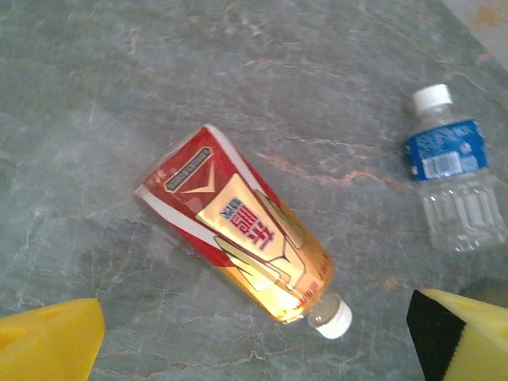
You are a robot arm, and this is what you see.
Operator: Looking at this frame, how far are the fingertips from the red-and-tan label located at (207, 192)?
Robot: ~0.105 m
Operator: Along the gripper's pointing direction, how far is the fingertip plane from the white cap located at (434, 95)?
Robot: ~0.246 m
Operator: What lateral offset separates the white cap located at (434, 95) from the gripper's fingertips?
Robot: Right 0.175 m
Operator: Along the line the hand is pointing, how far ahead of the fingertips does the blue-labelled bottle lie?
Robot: ~0.206 m
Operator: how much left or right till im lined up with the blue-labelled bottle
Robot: Right 0.176 m
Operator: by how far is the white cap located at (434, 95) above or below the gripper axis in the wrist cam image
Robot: Up 0.024 m
